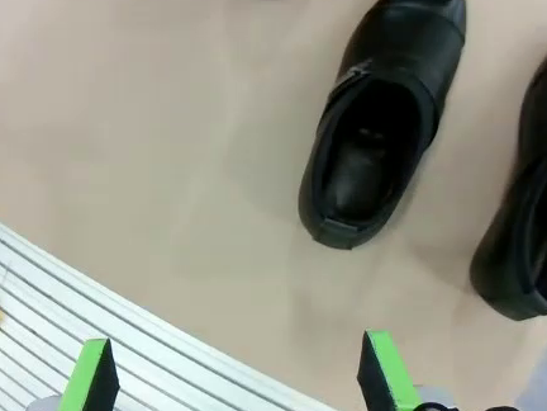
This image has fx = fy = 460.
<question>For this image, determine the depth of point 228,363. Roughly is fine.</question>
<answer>That's 58 centimetres.</answer>
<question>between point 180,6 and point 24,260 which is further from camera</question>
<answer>That's point 24,260.</answer>
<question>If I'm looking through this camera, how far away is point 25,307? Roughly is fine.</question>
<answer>64 centimetres, roughly.</answer>
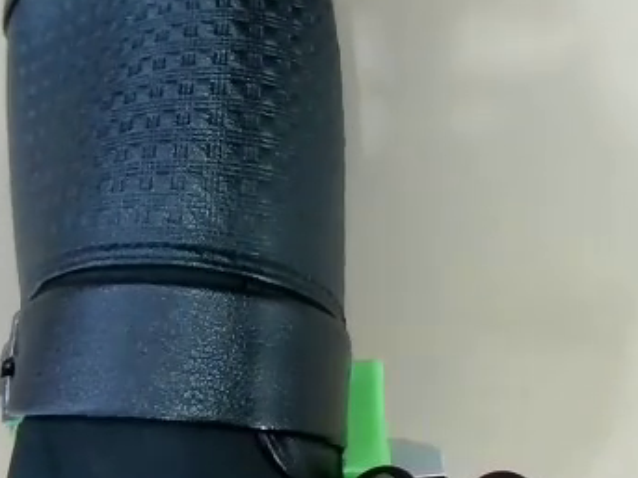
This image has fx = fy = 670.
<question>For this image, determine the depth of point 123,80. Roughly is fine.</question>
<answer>That's 12 centimetres.</answer>
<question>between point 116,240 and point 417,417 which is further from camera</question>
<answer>That's point 417,417.</answer>
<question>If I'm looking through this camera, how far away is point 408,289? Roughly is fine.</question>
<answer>20 centimetres, roughly.</answer>
